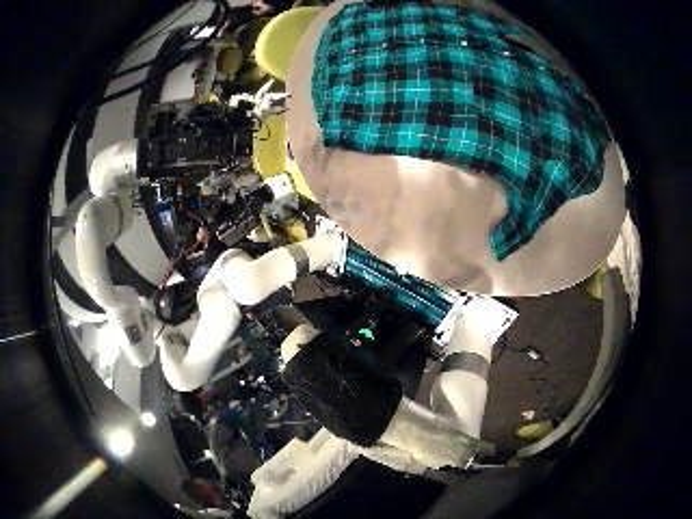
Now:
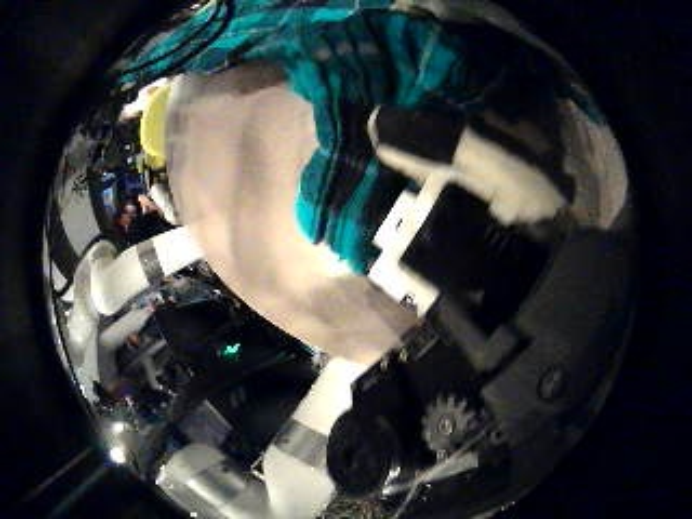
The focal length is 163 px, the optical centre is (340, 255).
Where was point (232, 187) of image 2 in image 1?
[441, 206]
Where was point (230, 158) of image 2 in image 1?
[440, 192]
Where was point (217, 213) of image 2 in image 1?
[419, 219]
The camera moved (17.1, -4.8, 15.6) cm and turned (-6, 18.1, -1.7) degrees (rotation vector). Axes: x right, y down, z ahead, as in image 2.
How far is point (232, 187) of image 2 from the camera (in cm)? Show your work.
In image 1: (441, 206)
Lens distortion: too large to triangulate
Depth ≈ 10.8 cm
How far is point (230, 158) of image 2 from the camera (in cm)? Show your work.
In image 1: (440, 192)
Lens distortion: too large to triangulate
Depth ≈ 9.8 cm
